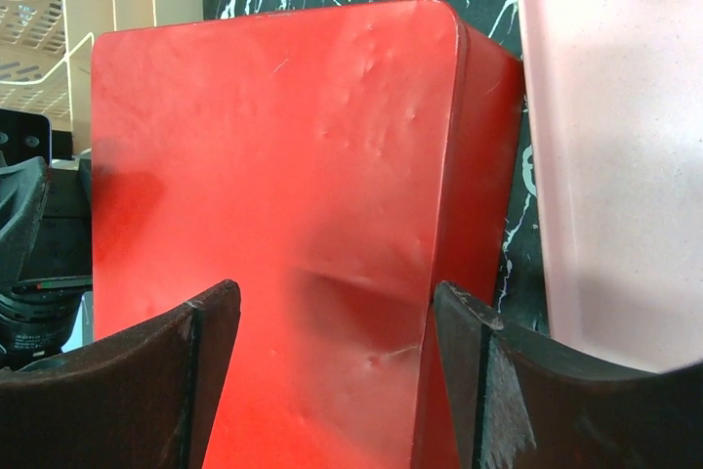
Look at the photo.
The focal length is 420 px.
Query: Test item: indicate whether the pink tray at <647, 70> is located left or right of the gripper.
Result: right
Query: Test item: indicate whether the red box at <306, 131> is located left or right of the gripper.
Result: left
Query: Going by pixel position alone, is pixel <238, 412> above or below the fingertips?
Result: below
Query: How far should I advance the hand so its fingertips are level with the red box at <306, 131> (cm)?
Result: about 7 cm
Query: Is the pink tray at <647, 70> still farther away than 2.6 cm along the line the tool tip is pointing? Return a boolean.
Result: true
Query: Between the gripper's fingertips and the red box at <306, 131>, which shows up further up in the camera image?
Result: the red box at <306, 131>
